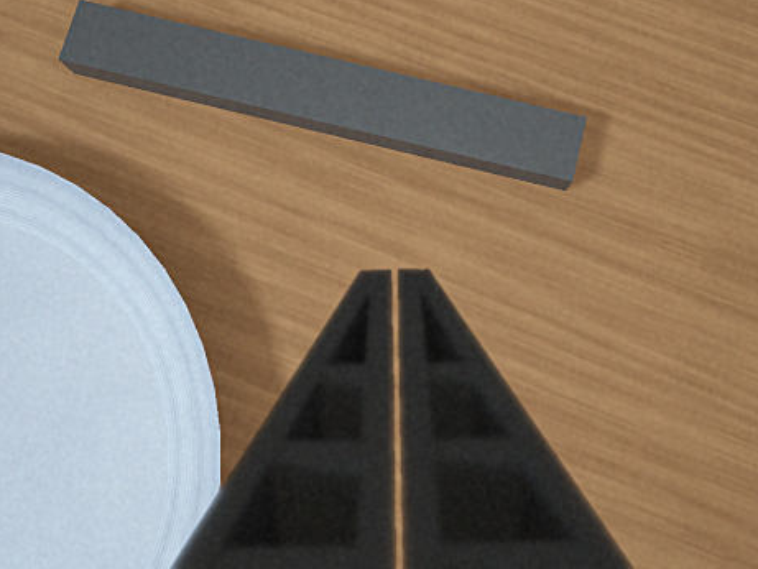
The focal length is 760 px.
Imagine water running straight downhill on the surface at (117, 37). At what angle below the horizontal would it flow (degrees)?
0°

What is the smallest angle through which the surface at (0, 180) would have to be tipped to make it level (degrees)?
36°

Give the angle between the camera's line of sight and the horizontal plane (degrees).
81°

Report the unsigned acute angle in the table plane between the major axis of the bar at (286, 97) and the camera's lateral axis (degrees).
15°

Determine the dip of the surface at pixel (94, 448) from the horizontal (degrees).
0°

